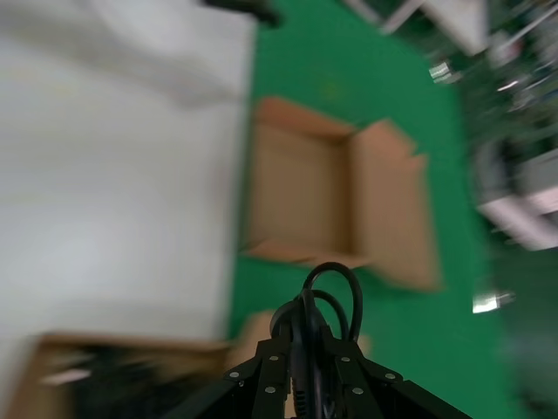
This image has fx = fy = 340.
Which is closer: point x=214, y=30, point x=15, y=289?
point x=15, y=289

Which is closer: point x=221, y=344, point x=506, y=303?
point x=221, y=344

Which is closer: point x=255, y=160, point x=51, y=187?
point x=51, y=187

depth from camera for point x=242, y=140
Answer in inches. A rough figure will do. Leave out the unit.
21

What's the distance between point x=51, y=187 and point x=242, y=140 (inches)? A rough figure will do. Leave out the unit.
11

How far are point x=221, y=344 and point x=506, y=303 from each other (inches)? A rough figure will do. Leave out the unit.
90

